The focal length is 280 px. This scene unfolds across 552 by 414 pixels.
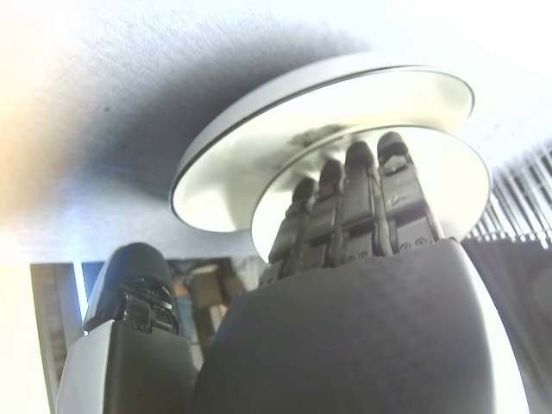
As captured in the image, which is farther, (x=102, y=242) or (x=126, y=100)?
(x=102, y=242)

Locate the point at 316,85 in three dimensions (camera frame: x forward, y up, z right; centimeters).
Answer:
(9.8, 4.6, 0.7)

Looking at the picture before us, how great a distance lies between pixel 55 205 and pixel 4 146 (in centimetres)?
6.3

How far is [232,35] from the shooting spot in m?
0.10

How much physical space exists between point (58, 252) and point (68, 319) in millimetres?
311

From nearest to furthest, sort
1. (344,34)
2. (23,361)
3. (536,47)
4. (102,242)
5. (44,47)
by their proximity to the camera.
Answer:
1. (44,47)
2. (344,34)
3. (536,47)
4. (102,242)
5. (23,361)

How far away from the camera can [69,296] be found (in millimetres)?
467

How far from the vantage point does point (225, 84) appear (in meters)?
0.12

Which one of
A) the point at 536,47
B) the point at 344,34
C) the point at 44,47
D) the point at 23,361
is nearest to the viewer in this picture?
the point at 44,47

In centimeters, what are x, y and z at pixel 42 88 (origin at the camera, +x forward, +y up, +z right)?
(9.5, 4.5, -8.7)

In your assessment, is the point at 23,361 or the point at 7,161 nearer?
the point at 7,161

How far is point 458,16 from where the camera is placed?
0.415 ft

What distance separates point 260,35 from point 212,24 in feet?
0.06

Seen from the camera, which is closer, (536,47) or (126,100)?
(126,100)

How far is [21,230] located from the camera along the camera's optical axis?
18.0 centimetres

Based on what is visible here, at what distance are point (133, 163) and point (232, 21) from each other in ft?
0.31

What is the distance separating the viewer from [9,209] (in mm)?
154

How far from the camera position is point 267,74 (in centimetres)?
12.4

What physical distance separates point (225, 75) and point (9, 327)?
516 mm

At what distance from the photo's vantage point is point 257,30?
0.10 m

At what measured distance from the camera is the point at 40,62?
0.284ft

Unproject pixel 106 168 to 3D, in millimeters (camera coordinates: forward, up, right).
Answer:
(150, 27, -100)

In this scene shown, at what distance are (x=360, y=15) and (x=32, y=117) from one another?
0.13 meters
